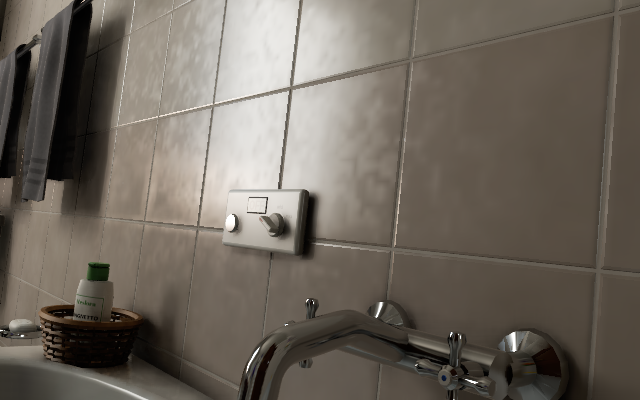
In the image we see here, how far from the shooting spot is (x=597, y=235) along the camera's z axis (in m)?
0.409

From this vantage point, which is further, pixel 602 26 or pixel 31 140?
pixel 31 140

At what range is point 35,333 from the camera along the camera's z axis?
1222 millimetres

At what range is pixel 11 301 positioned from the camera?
5.396ft

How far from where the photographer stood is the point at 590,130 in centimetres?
42.2

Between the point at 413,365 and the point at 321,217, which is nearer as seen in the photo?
the point at 413,365

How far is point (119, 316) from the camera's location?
983 mm

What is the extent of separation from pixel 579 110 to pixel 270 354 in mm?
298

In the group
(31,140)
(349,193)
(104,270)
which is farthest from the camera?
(31,140)

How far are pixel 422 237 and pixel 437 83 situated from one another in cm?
15.1

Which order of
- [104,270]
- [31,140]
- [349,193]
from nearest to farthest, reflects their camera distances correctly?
[349,193] → [104,270] → [31,140]

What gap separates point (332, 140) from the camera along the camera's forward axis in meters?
0.647

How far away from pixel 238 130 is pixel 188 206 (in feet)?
0.551

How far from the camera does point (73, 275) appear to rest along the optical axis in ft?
4.142

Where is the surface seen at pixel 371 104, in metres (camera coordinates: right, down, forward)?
(0.056, -0.104, 0.606)

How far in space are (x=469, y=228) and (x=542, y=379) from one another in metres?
0.138

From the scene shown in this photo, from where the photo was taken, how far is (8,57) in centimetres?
169.2

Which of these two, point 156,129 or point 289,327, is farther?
point 156,129

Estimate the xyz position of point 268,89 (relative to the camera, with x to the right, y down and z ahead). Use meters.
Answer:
(-0.071, -0.152, 0.762)

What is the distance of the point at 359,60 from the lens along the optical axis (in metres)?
0.630

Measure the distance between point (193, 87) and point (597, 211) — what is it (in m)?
0.699

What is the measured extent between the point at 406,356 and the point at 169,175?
643 millimetres

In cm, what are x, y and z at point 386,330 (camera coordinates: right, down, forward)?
(5.0, 9.8, 41.7)
